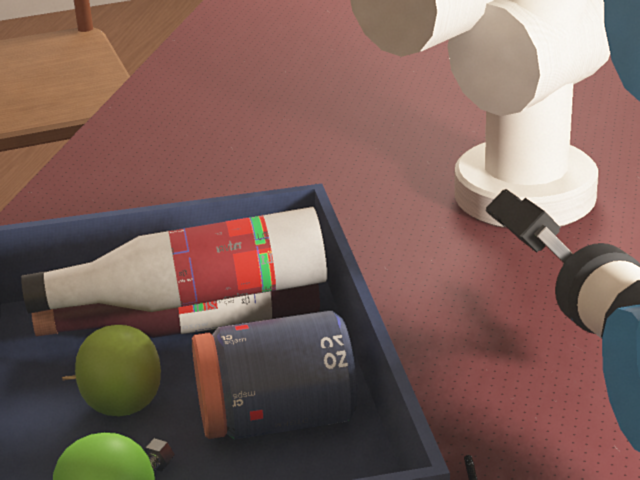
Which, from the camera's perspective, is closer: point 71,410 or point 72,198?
point 71,410

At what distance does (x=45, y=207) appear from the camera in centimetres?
126.6

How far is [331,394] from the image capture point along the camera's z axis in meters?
0.896

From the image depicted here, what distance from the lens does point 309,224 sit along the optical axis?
980mm

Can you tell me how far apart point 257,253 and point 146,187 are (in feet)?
1.162

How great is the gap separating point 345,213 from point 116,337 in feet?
1.165

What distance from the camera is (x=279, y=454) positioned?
0.915 m

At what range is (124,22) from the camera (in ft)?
12.038

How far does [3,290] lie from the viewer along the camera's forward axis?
1102mm

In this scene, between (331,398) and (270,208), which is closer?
(331,398)

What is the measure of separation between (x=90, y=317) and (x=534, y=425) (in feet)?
1.187

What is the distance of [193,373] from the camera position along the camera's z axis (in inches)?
39.60

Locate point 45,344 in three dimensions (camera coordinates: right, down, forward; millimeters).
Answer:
(-227, 86, 1050)

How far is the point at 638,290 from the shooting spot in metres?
0.807

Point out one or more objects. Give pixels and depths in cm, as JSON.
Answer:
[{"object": "bottle", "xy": [191, 266], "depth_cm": 96.4}]

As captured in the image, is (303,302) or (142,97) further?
(142,97)

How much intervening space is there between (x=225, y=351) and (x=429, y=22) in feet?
1.154

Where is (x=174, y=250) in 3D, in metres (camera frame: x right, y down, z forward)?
(-0.111, 0.008, 0.966)
